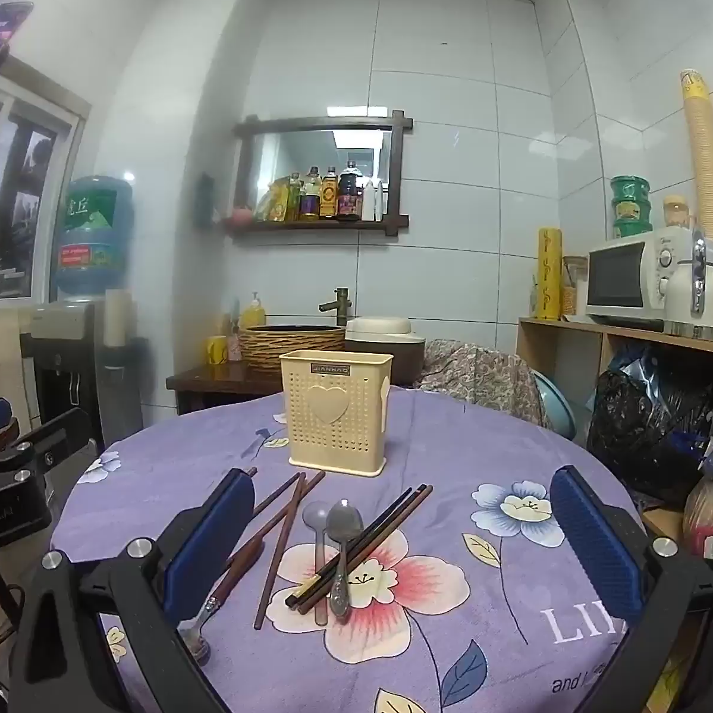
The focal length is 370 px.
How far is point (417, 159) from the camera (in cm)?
138.1
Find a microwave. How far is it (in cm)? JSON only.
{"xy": [628, 275], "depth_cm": 88.2}
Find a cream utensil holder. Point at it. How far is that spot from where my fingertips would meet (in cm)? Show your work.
Where the fingertips would meet: at (405, 466), depth ≈ 12.9 cm
Cream utensil holder: at (337, 392), depth ≈ 45.2 cm
Forward = object depth - fingertip depth = 45.2 - 12.9 = 32.3 cm
Right of the fingertips ≈ -8.2 cm
Down from the fingertips ≈ -0.3 cm
Total distance = sqrt(forward^2 + right^2 + down^2) = sqrt(32.3^2 + (-8.2)^2 + (-0.3)^2) = 33.3 cm
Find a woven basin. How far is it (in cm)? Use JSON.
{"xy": [261, 344], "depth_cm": 104.3}
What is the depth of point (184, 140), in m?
0.923
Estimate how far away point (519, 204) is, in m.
1.438
